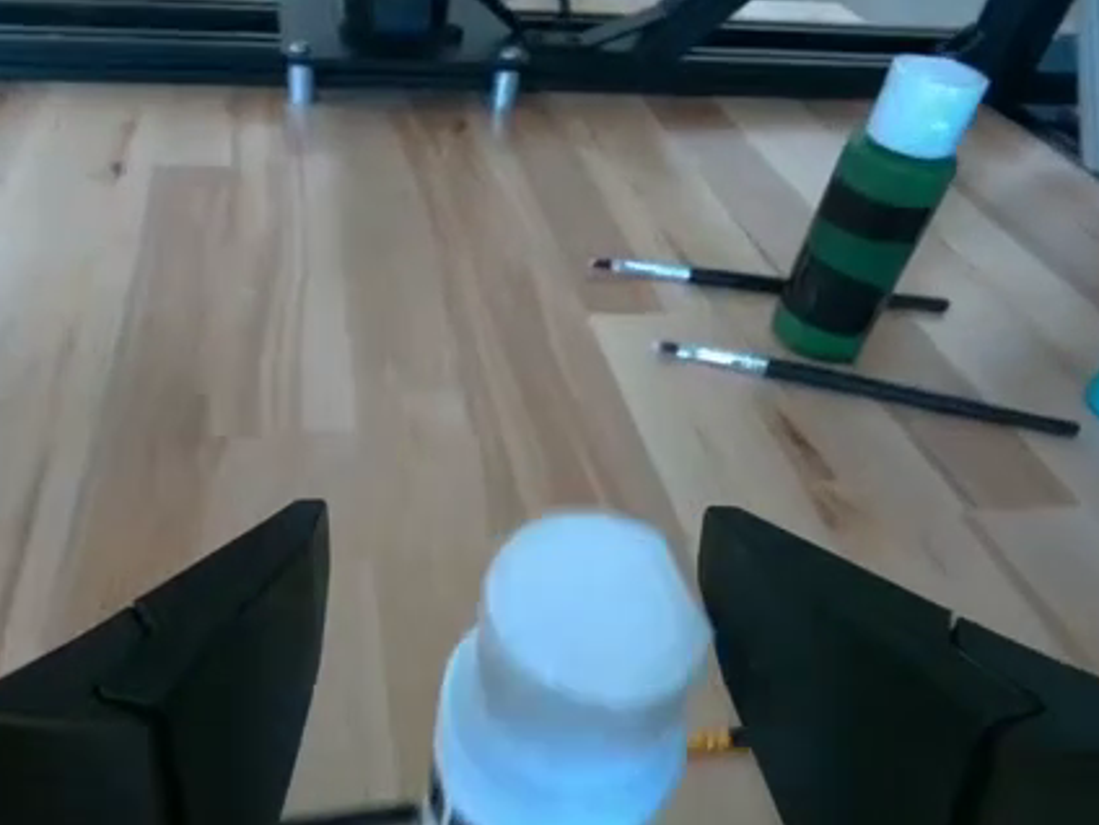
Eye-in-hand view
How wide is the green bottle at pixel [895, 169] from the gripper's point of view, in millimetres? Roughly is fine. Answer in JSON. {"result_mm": 32}
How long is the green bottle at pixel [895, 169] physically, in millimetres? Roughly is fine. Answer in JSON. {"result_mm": 101}
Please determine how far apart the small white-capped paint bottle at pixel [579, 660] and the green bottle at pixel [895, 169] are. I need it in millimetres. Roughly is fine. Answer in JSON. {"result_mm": 226}
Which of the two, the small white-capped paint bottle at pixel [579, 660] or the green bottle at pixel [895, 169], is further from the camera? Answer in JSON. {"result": "green bottle"}
